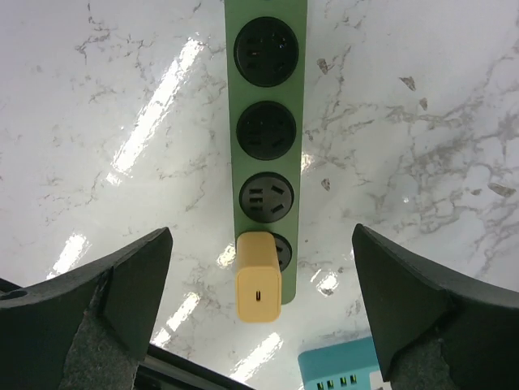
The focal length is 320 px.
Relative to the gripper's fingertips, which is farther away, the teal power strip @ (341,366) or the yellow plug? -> teal power strip
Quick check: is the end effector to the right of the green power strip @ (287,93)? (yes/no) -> No.
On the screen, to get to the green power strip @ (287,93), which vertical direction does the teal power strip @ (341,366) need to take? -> up
